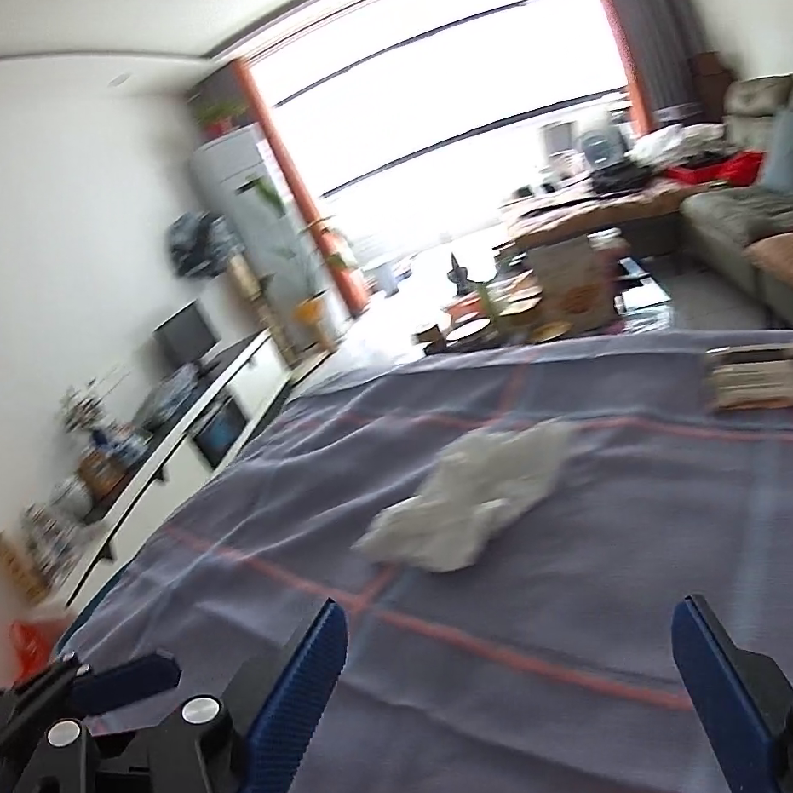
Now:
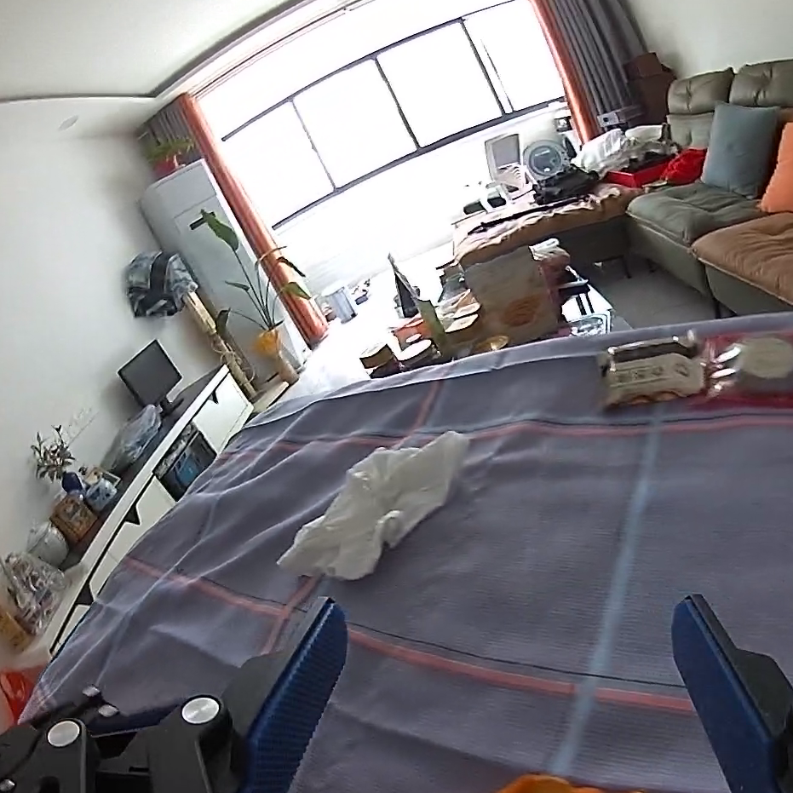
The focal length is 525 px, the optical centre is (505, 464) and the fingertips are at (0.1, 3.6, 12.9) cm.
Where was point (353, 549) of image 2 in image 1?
[444, 538]
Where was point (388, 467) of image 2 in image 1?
[483, 450]
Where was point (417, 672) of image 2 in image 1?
[525, 679]
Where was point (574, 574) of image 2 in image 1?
[697, 583]
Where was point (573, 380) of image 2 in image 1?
[677, 377]
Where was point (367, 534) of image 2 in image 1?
[461, 522]
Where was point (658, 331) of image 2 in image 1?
[762, 336]
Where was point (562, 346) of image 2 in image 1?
[662, 340]
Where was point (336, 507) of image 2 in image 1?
[427, 489]
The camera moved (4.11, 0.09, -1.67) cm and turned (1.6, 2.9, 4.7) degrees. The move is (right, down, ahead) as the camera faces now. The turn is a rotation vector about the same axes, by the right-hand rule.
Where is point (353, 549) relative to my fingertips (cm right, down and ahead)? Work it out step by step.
Same point in image 1: (444, 538)
Lens distortion: too large to triangulate
Estimated depth ≈ 26.0 cm
Right of the camera ≈ -7.9 cm
Down from the camera ≈ 4.4 cm
Offset = (right, down, depth) − fingertips = (-7.9, 4.4, 26.0) − (0.1, 3.6, 12.9) = (-8.0, 0.8, 13.1) cm
Between the fingers? no
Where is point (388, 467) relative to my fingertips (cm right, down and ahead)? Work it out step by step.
Same point in image 1: (483, 450)
Lens distortion: small
With the camera's turn undone = (483, 450) rotated by (-1.6, -2.9, -4.7) degrees = (456, 468)
Shift in x = 456 − 388 = 68 px
Pixels from centre = 456 − 505 = -49 px
Depth = (focal length × move right − pixels from centre × move ahead) / shift = (525 × 4.11 − (-49) × (-1.67)) / 68 = (2157.75 − 81.83) / 68 = 2075.92 / 68 = 30.5 cm
Right of the camera = (x − centre x) × depth / focal length = (388 − 505) × 30.5 / 525 = -6.8 cm
Down from the camera = (y − centre y) × depth / focal length = (467 − 464) × 30.5 / 525 = 0.2 cm
Offset = (right, down, depth) − fingertips = (-6.8, 0.2, 30.5) − (0.1, 3.6, 12.9) = (-6.9, -3.4, 17.6) cm
Between the fingers? no
